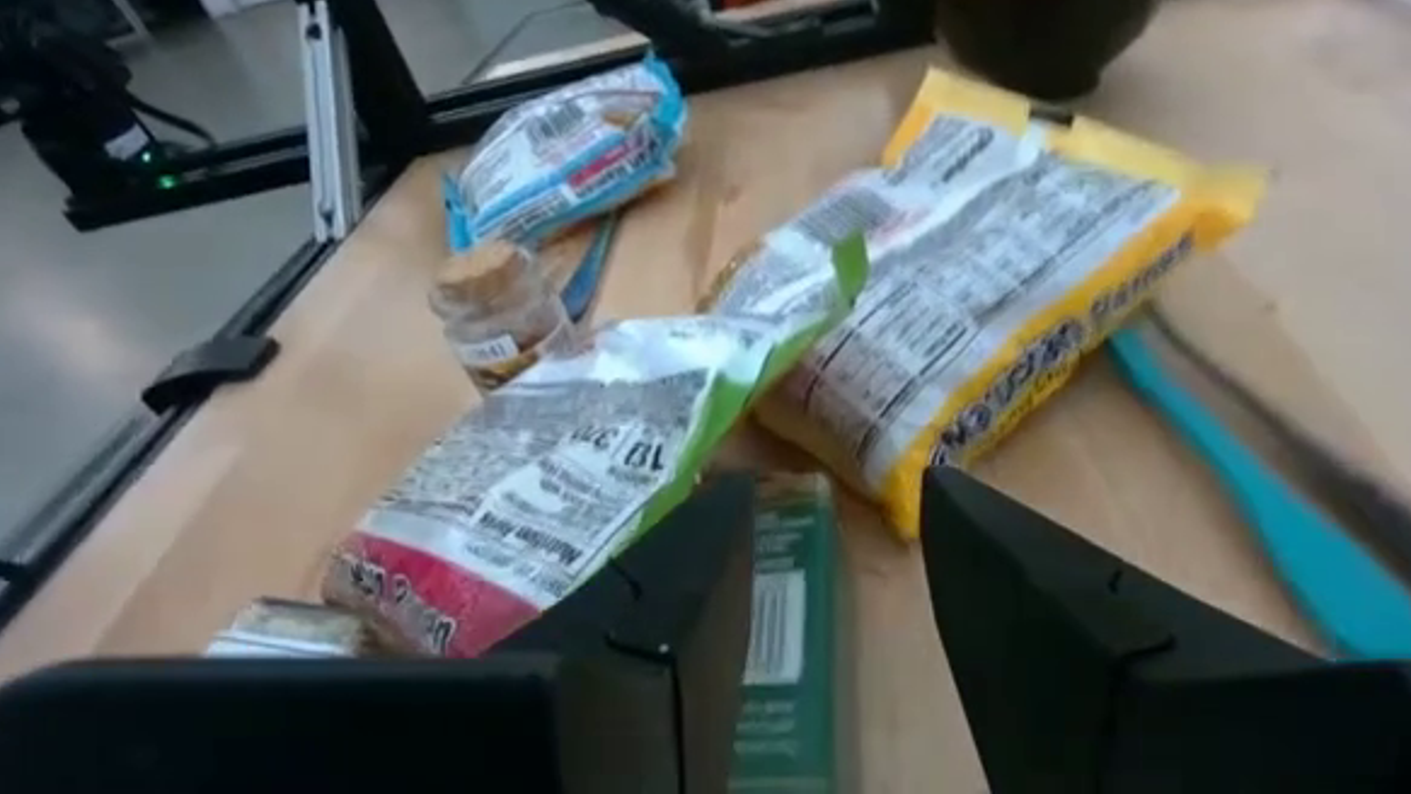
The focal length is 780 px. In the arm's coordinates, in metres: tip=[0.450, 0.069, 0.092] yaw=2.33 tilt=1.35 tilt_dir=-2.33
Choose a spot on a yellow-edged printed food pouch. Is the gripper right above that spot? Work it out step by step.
Yellow-edged printed food pouch: at (1022, 286)
Spot straight below the gripper: below the picture
Gap right in the picture ~ 0.053 m
Gap up in the picture ~ 0.104 m
Picture right, in the arm's axes = (cos(yaw), sin(yaw)) = (cos(2.33), sin(2.33)) = (-0.688, 0.725)
Picture up, in the arm's axes = (-sin(yaw), cos(yaw)) = (-0.725, -0.688)
Move = gap right * picture right + gap up * picture up = 0.053 * (-0.688, 0.725) + 0.104 * (-0.725, -0.688) = (-0.112, -0.033) m
Target = tip + move = (0.450, 0.069) + (-0.112, -0.033) = (0.338, 0.036) m
Distance to move = sqrt((-0.112)**2 + (-0.033)**2) = 0.117 m
Lined up (within 0.02 m)? 0.117 >= 0.02, so no
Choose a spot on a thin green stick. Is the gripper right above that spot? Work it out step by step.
Thin green stick: at (785, 640)
Spot straight below the gripper: below the picture
Gap right in the picture ~ -0.017 m
Gap up in the picture ~ 0.012 m
Picture right, in the arm's axes = (cos(yaw), sin(yaw)) = (cos(2.33), sin(2.33)) = (-0.688, 0.725)
Picture up, in the arm's axes = (-sin(yaw), cos(yaw)) = (-0.725, -0.688)
Move = gap right * picture right + gap up * picture up = -0.017 * (-0.688, 0.725) + 0.012 * (-0.725, -0.688) = (0.003, -0.021) m
Target = tip + move = (0.450, 0.069) + (0.003, -0.021) = (0.453, 0.048) m
Distance to move = sqrt(0.003**2 + (-0.021)**2) = 0.021 m
Lined up (within 0.02 m)? 0.021 >= 0.02, so no
